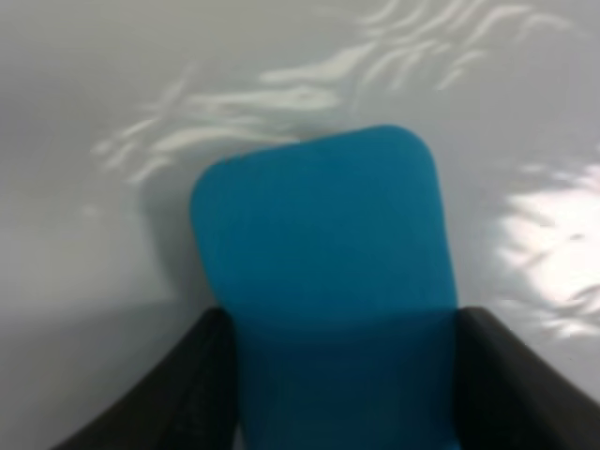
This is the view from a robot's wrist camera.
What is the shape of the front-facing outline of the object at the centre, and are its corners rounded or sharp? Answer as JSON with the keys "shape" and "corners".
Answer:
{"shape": "rectangle", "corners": "rounded"}
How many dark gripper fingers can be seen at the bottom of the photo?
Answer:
There are two dark gripper fingers.
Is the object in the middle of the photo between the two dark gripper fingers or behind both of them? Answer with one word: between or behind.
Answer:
Between
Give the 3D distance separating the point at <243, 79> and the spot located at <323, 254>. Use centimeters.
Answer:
3.9 cm
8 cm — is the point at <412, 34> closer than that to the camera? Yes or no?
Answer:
no
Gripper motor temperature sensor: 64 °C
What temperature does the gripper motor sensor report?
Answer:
The gripper motor temperature sensor reports 64 °C.
